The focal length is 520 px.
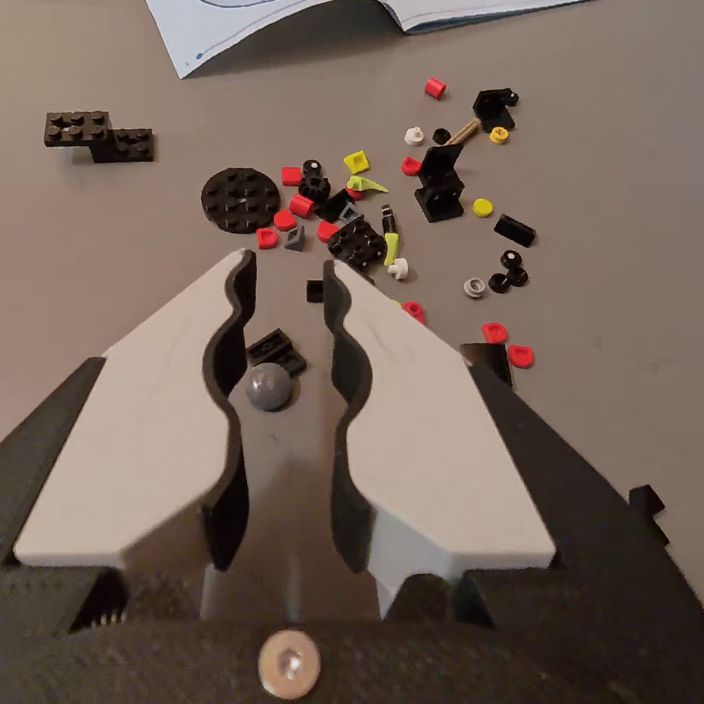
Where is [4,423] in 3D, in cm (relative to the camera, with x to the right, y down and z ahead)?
(-11.1, 2.2, 15.6)

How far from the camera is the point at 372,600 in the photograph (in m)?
0.159

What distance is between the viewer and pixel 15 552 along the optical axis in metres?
0.062

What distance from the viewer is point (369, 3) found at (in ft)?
0.894

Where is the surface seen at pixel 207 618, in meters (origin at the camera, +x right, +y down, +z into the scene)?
(-0.042, 0.073, 0.148)

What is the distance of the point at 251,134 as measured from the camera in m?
0.221

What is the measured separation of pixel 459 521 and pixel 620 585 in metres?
0.019

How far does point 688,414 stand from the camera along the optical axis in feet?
0.669

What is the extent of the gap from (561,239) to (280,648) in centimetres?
21.3

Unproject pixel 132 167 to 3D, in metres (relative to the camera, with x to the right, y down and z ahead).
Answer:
(-0.093, -0.078, 0.203)

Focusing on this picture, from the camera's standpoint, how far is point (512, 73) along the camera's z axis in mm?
268

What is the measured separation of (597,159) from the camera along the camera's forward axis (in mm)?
252

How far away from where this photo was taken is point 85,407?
81mm

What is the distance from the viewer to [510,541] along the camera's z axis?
0.070m
